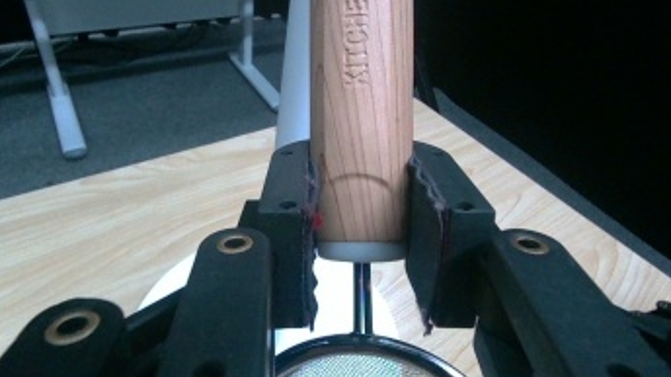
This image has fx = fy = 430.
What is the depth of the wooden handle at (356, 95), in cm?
10.2
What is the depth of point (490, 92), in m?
1.605
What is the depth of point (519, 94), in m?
1.501
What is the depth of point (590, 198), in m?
1.378
